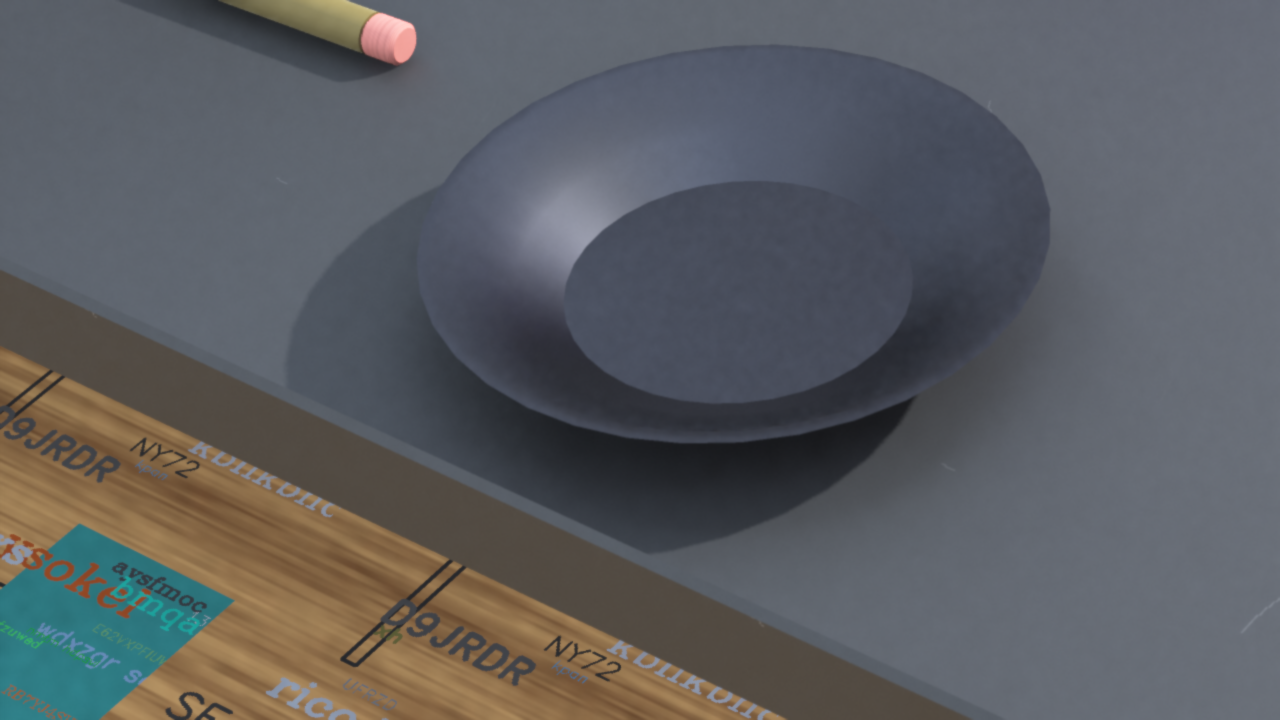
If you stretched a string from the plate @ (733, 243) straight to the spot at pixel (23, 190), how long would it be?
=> It's about 17.3cm.
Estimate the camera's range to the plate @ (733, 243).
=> It's about 103.6cm away.
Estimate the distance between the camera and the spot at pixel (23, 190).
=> 108.2cm from the camera.
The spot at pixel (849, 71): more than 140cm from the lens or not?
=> no
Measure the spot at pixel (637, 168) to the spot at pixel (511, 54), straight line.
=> About 6.8cm, straight-line.
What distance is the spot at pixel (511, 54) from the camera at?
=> The spot at pixel (511, 54) sits about 110.6cm away.
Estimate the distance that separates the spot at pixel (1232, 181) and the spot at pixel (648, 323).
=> Best guess: 13.9cm.
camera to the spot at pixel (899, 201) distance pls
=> The camera is 103.7cm from the spot at pixel (899, 201).
